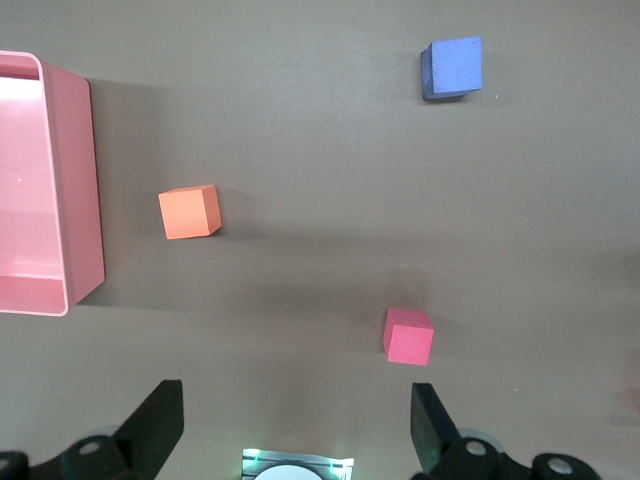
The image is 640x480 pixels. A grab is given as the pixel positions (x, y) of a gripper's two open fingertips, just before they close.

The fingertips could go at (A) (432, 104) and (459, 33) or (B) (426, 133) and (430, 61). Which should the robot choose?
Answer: A

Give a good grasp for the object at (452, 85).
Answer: [[415, 75], [484, 72]]

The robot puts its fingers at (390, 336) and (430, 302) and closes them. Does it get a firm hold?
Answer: No

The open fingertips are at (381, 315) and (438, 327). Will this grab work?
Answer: Yes

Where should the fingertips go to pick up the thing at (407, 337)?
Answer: [[378, 326], [434, 344]]

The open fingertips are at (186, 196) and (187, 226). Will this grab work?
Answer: No

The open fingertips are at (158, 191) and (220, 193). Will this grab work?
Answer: Yes

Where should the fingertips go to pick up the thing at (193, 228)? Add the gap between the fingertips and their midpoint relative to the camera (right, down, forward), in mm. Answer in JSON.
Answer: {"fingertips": [[181, 180], [203, 239]], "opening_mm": 86, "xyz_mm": [-183, -47, 541]}

